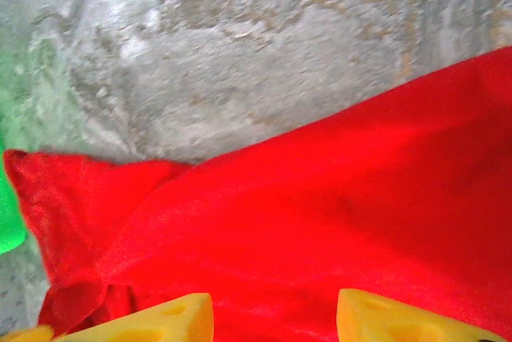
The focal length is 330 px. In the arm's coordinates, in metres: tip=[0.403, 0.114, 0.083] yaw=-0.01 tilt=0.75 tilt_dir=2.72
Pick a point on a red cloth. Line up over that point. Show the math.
Red cloth: at (404, 197)
Where the gripper would land: (366, 246)
Error right in the image ≈ 0.015 m
Error up in the image ≈ 0.022 m
Image right, in the arm's axes = (cos(yaw), sin(yaw)) = (cos(-0.01), sin(-0.01)) = (1.000, -0.010)
Image up, in the arm's axes = (-sin(yaw), cos(yaw)) = (0.010, 1.000)
Move = error right × image right + error up × image up = 0.015 × (1.000, -0.010) + 0.022 × (0.010, 1.000) = (0.015, 0.022) m
Goal = tip + move = (0.403, 0.114) + (0.015, 0.022) = (0.418, 0.136) m
Length of the move = √(0.015² + 0.022²) = 0.027 m
Lined up before the move (within 0.02 m)? 0.027 ≥ 0.02, so no
